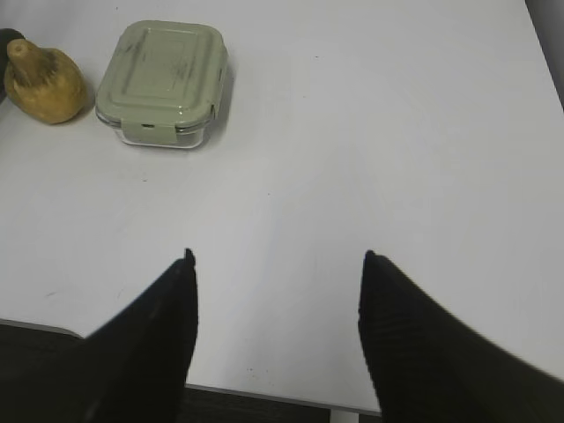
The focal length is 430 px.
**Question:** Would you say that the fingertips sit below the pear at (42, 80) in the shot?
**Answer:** Yes.

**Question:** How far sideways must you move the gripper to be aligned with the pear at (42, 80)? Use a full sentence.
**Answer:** Centering the tool tip on the pear at (42, 80) calls for a sideways translation of 20.3 cm to the left.

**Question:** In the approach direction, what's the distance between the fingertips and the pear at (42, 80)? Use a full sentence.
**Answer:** The axial distance from the jaws to the pear at (42, 80) is 29.8 cm.

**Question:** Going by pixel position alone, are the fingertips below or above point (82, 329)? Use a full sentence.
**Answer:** The fingertips appear above point (82, 329) in the photo.

